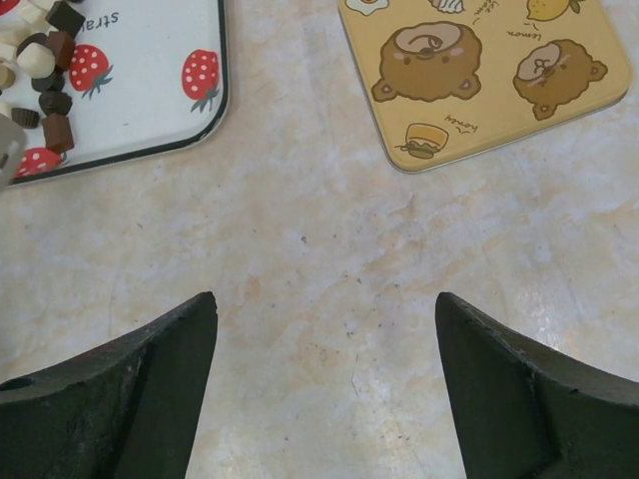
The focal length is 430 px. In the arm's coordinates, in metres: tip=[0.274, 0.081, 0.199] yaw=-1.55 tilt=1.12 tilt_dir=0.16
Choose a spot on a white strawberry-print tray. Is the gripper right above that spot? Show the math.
White strawberry-print tray: at (148, 74)
Spot straight below the gripper: (394, 324)
Offset right in the picture ≈ -0.226 m
Offset up in the picture ≈ 0.237 m
Picture right, in the arm's axes = (cos(yaw), sin(yaw)) = (cos(-1.55), sin(-1.55)) = (0.021, -1.000)
Picture up, in the arm's axes = (-sin(yaw), cos(yaw)) = (1.000, 0.021)
Move = offset right · picture right + offset up · picture up = -0.226 · (0.021, -1.000) + 0.237 · (1.000, 0.021) = (0.232, 0.231) m
Goal = tip + move = (0.274, 0.081) + (0.232, 0.231) = (0.506, 0.312) m
Length of the move = √(0.232² + 0.231²) = 0.327 m
Lined up (within 0.02 m)? 0.327 ≥ 0.02, so no
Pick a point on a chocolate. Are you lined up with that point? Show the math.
Chocolate: at (56, 124)
Spot straight below the gripper: (394, 324)
Offset right in the picture ≈ -0.315 m
Offset up in the picture ≈ 0.190 m
Picture right, in the arm's axes = (cos(yaw), sin(yaw)) = (cos(-1.55), sin(-1.55)) = (0.021, -1.000)
Picture up, in the arm's axes = (-sin(yaw), cos(yaw)) = (1.000, 0.021)
Move = offset right · picture right + offset up · picture up = -0.315 · (0.021, -1.000) + 0.190 · (1.000, 0.021) = (0.183, 0.319) m
Goal = tip + move = (0.274, 0.081) + (0.183, 0.319) = (0.457, 0.400) m
Length of the move = √(0.183² + 0.319²) = 0.368 m
Lined up (within 0.02 m)? 0.368 ≥ 0.02, so no
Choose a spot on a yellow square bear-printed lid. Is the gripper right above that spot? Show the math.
Yellow square bear-printed lid: at (482, 70)
Spot straight below the gripper: (394, 324)
Offset right in the picture ≈ 0.076 m
Offset up in the picture ≈ 0.189 m
Picture right, in the arm's axes = (cos(yaw), sin(yaw)) = (cos(-1.55), sin(-1.55)) = (0.021, -1.000)
Picture up, in the arm's axes = (-sin(yaw), cos(yaw)) = (1.000, 0.021)
Move = offset right · picture right + offset up · picture up = 0.076 · (0.021, -1.000) + 0.189 · (1.000, 0.021) = (0.191, -0.072) m
Goal = tip + move = (0.274, 0.081) + (0.191, -0.072) = (0.465, 0.009) m
Length of the move = √(0.191² + (-0.072)²) = 0.204 m
Lined up (within 0.02 m)? 0.204 ≥ 0.02, so no
